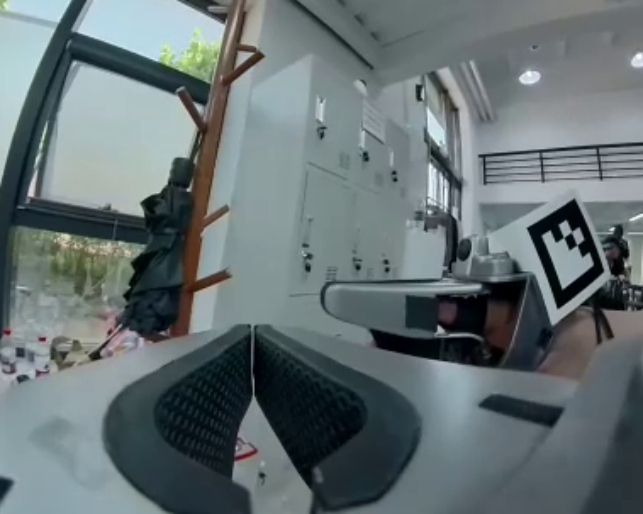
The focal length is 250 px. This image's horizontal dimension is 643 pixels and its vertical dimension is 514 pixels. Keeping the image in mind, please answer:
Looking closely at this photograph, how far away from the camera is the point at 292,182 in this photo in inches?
32.56

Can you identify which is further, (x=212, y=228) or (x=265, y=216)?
(x=212, y=228)

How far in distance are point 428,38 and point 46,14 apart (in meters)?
2.608

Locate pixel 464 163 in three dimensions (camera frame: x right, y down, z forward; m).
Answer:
(3.793, -2.212, 6.319)

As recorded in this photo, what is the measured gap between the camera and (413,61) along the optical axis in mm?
1783

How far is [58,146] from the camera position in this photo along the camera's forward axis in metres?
0.702

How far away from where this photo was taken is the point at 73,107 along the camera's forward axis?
27.41 inches

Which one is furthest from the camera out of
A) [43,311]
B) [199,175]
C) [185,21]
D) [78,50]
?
[185,21]

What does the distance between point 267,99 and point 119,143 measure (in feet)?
2.623

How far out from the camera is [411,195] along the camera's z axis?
5.062 feet

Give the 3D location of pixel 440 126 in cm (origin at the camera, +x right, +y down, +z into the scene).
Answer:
(254.5, -249.5, 482.2)

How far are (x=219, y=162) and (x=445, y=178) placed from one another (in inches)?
195.52

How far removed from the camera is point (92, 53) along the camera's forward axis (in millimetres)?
616

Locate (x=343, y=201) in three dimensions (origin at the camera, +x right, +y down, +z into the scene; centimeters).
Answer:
(9.0, -21.4, 100.3)

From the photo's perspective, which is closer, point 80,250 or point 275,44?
point 80,250

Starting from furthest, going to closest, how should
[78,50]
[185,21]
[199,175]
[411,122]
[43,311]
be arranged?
[411,122] > [185,21] > [43,311] > [78,50] > [199,175]

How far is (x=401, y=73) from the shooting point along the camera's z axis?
1927 mm

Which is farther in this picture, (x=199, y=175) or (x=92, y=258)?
(x=92, y=258)

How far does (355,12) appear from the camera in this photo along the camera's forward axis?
4.934ft

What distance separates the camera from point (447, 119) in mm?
5450

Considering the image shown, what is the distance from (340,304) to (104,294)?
1.353m

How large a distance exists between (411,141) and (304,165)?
3.521ft

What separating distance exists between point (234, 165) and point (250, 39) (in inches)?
32.13
